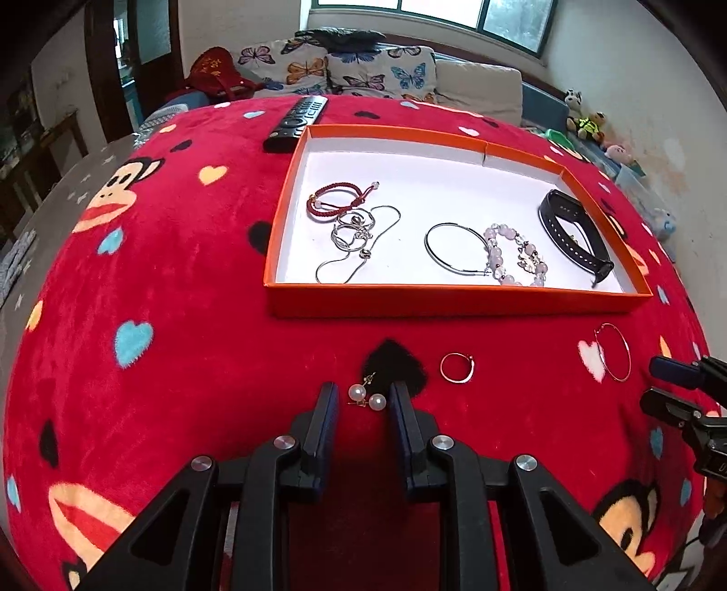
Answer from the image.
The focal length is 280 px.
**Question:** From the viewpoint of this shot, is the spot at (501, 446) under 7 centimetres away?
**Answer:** No.

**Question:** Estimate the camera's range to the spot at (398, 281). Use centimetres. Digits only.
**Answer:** 16.1

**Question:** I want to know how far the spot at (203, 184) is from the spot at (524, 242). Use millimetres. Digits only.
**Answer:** 275

